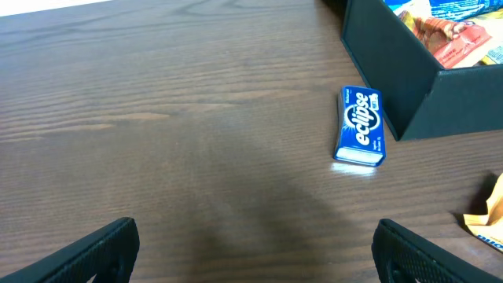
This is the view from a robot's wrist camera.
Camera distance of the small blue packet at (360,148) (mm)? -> The depth is 210 mm.
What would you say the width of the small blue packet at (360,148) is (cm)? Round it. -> About 4 cm across.
